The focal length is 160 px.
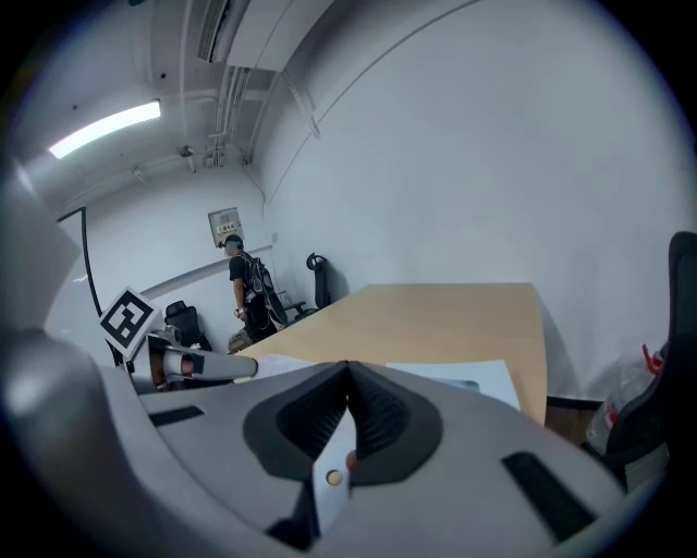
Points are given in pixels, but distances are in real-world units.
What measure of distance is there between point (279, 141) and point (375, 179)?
1588 millimetres

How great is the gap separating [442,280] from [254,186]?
3.114m

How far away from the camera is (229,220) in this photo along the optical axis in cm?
220.2

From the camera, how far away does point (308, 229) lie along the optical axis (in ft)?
5.503

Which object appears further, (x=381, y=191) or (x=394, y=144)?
(x=381, y=191)

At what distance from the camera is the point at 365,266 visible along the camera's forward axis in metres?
1.249

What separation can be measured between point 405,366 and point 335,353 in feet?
0.920

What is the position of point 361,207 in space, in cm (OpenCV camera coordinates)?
(7.6, -48.9, 108.5)

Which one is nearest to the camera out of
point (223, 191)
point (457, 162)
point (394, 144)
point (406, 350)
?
point (406, 350)

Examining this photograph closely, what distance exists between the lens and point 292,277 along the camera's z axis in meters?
2.517

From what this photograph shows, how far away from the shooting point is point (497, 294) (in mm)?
532

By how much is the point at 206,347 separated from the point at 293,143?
265.5 cm

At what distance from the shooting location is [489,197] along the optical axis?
1.742 feet

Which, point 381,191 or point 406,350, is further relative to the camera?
point 381,191

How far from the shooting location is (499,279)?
603 mm

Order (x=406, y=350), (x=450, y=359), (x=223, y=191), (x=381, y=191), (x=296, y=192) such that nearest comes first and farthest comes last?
(x=450, y=359) < (x=406, y=350) < (x=381, y=191) < (x=296, y=192) < (x=223, y=191)

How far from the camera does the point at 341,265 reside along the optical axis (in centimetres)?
146.9

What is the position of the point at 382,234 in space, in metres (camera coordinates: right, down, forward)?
(0.212, -0.280, 1.033)

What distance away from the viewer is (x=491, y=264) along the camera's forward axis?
0.614 metres

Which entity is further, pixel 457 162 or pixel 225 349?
pixel 225 349

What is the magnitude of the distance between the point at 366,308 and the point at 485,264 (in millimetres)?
621

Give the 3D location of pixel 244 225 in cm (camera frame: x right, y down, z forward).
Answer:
(-173.1, -87.0, 235.5)

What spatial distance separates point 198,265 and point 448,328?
9.910ft
